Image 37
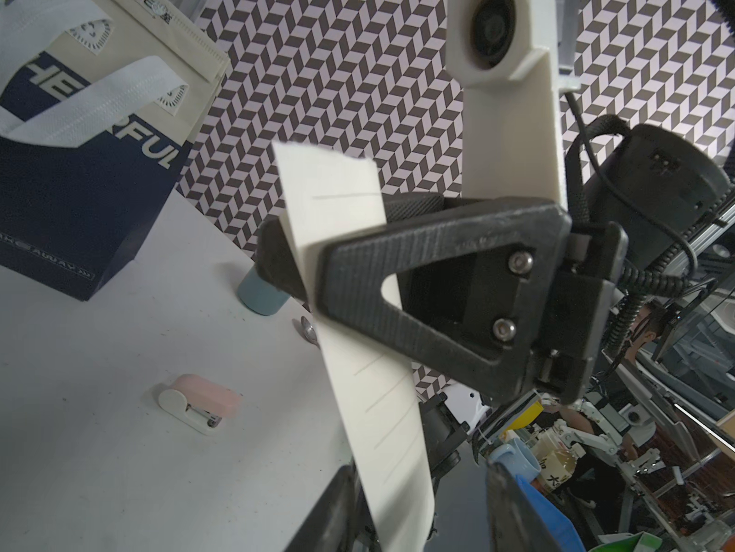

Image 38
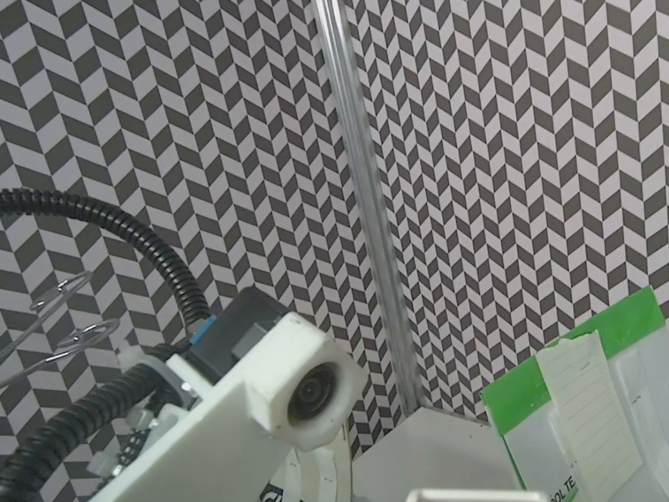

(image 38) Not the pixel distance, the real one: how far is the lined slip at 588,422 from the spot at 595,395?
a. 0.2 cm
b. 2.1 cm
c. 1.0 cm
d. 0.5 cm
b.
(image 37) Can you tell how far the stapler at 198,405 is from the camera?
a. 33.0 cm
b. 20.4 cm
a.
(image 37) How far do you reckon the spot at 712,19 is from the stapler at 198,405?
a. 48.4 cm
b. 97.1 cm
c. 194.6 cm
b.
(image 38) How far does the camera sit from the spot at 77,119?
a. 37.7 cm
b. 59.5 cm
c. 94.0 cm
b.
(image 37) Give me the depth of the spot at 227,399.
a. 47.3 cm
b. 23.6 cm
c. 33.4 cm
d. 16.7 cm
c.
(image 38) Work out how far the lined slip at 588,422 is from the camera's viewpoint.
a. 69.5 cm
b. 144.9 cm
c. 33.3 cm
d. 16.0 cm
c.
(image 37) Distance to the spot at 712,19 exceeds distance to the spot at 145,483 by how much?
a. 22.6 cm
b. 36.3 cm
a.
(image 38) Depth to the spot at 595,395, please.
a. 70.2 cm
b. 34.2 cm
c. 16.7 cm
b.
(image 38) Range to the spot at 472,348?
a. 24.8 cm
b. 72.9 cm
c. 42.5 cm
b.
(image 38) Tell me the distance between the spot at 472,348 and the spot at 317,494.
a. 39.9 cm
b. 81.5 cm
a.
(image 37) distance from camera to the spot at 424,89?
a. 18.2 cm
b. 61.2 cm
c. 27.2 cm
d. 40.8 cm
b.
